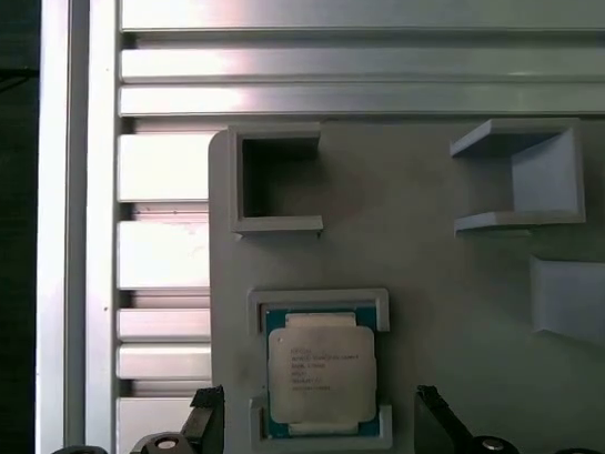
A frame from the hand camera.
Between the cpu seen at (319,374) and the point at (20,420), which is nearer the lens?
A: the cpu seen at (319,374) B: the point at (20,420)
A
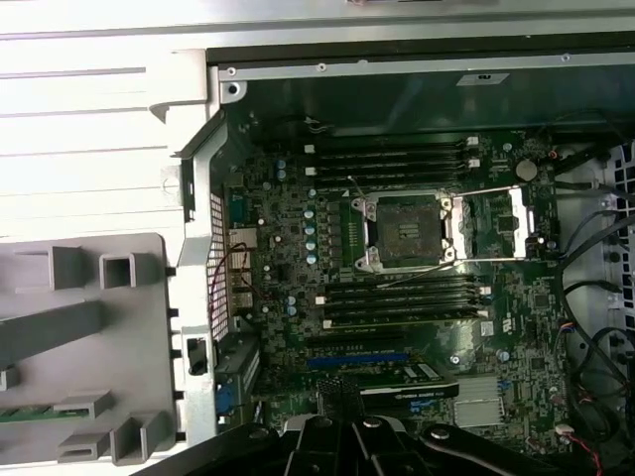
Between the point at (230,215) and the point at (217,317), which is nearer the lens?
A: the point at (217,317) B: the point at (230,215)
A
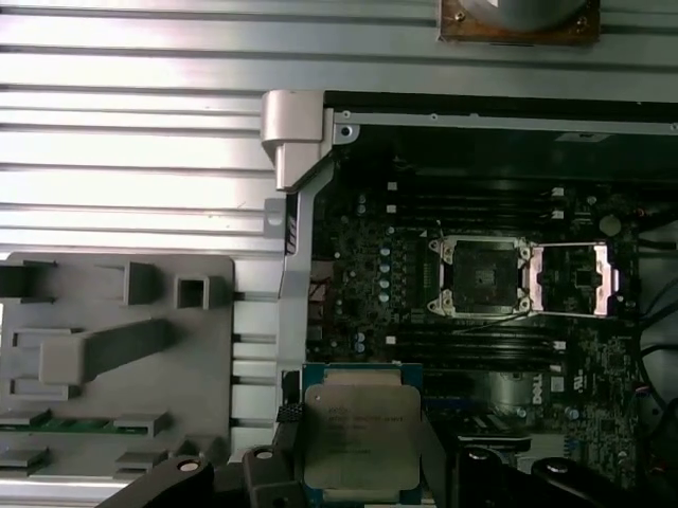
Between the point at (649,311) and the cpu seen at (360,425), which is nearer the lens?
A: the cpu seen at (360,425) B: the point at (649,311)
A
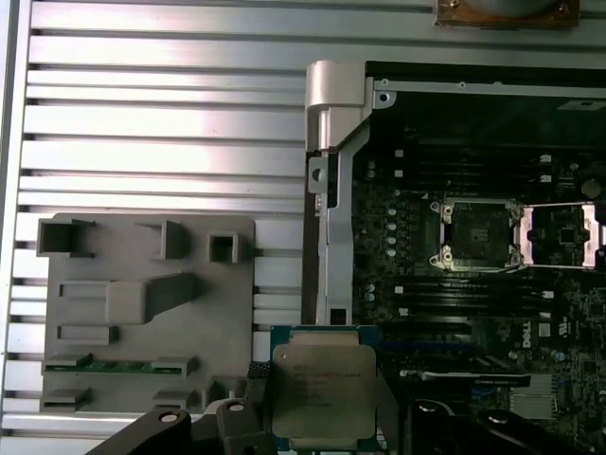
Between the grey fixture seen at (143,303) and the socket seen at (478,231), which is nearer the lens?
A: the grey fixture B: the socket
A
